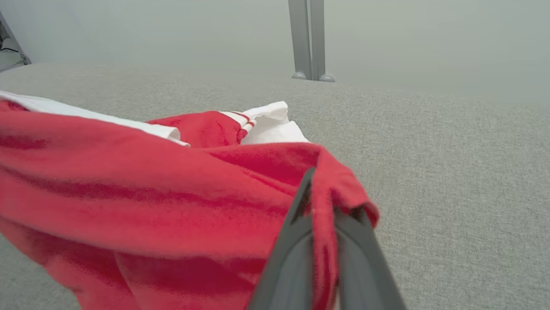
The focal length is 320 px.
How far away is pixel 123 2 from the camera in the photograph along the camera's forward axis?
2.793 feet

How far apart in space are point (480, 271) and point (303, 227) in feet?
0.607

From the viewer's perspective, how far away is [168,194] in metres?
0.136

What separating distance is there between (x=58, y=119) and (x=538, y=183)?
342mm

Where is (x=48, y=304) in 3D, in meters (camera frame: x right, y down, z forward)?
(-0.152, 0.101, 0.228)

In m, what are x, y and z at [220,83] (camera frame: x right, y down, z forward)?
(-0.076, -0.100, 0.457)

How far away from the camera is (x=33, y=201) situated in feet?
0.555

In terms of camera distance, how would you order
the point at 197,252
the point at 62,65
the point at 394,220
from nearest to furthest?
the point at 197,252 < the point at 394,220 < the point at 62,65

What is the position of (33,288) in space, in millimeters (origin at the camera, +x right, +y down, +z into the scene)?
(-169, 94, 239)

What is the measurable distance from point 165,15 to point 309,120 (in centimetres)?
64.6

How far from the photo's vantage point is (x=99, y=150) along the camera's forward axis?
0.508 feet

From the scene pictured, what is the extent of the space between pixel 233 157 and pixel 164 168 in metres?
0.028

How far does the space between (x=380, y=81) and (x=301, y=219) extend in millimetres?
689

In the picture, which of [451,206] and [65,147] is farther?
[451,206]

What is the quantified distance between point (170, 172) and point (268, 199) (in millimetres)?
45

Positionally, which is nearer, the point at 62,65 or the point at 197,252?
the point at 197,252

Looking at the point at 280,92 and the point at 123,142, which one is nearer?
the point at 123,142

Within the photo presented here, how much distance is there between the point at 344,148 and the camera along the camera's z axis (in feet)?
1.003

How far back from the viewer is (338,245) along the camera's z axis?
0.073 meters

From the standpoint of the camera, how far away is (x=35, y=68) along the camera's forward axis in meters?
0.611

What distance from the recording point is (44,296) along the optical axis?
0.765 feet

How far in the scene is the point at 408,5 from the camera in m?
0.586

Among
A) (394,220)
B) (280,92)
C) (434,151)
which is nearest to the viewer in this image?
(394,220)
